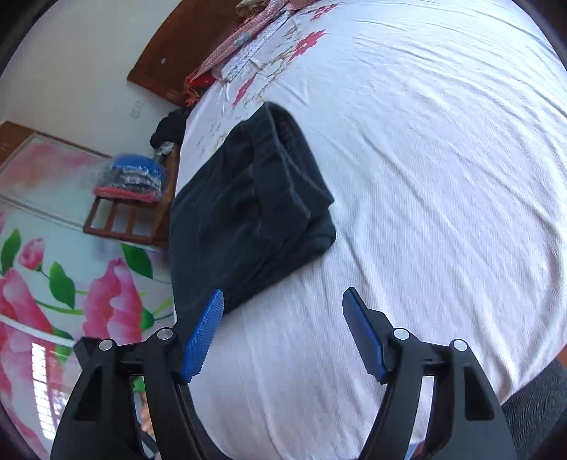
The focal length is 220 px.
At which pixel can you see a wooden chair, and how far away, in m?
(131, 216), 1.109 m

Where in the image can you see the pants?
(248,212)

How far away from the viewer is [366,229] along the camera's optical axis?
170 millimetres

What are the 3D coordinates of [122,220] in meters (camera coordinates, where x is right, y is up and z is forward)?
(-0.989, 0.101, 1.080)

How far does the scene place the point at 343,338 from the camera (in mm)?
158

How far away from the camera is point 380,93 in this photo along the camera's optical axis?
0.186 metres

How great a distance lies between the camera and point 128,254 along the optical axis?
4.031ft

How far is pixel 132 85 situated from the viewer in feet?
3.801

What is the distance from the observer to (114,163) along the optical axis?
95.9 cm

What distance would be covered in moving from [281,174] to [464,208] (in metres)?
0.142

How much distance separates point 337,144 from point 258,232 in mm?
131

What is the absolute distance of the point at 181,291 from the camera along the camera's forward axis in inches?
11.98

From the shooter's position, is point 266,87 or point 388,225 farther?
point 266,87

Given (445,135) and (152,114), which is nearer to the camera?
(445,135)

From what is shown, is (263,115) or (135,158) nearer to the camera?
(263,115)

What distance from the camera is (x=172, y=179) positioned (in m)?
1.026

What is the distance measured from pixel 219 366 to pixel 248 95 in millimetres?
582

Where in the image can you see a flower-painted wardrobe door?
[53,283]

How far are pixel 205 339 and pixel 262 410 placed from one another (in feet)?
0.617

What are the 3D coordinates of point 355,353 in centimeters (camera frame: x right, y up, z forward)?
(5.7, -9.2, 14.7)
